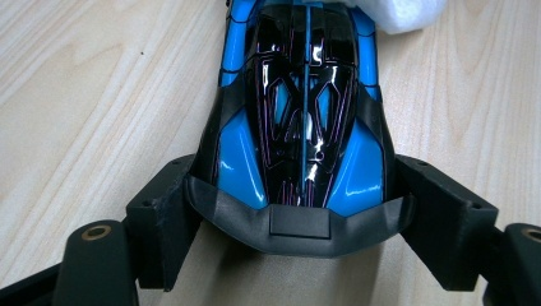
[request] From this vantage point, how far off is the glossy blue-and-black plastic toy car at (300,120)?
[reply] Roughly 80 millimeters.
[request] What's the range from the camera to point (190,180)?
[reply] Roughly 75 millimeters.
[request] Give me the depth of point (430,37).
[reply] Roughly 147 millimeters.
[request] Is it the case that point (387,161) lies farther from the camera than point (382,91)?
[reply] No.
